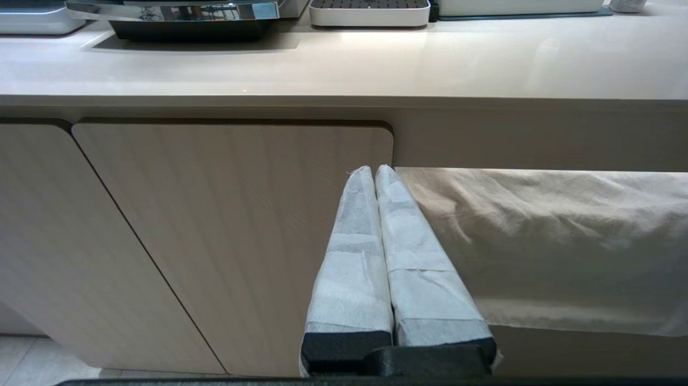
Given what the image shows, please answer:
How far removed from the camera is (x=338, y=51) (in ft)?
1.605

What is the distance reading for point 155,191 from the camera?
504 mm

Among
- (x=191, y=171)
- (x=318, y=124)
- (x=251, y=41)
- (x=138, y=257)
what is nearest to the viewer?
(x=318, y=124)

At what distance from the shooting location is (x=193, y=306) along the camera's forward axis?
28.95 inches

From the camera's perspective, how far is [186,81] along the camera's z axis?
427 mm

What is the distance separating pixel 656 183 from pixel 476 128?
0.556m

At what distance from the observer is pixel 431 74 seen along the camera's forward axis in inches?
16.89

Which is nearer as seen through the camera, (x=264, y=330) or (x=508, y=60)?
(x=508, y=60)

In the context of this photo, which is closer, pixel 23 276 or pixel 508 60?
pixel 508 60

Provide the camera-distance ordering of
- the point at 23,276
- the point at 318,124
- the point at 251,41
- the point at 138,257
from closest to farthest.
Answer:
the point at 318,124 → the point at 251,41 → the point at 138,257 → the point at 23,276

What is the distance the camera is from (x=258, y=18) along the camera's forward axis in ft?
1.552

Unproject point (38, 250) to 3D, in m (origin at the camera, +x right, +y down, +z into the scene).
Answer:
(-0.565, 0.107, 0.643)

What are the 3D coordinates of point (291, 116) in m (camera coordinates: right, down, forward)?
(-0.062, -0.090, 0.416)

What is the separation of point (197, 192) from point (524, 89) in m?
0.439

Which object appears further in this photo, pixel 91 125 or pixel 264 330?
pixel 264 330

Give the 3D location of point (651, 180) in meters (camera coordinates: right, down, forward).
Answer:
(0.620, -0.026, 0.701)

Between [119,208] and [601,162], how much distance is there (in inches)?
26.72

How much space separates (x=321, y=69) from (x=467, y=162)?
0.222 metres

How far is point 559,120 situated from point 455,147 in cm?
11.6

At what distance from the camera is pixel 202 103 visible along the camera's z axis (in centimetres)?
40.6

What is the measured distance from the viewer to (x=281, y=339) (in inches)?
32.40

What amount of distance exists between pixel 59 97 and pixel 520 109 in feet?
1.743

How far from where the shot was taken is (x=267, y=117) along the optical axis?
419 mm
